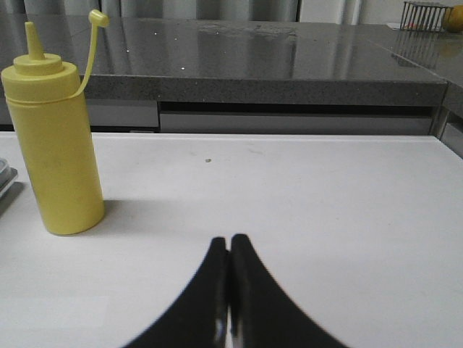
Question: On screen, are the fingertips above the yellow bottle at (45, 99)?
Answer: no

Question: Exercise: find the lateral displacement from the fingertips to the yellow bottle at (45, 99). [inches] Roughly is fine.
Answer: 6 left

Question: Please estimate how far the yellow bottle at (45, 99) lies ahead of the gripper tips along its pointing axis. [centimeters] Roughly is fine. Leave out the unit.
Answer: 20

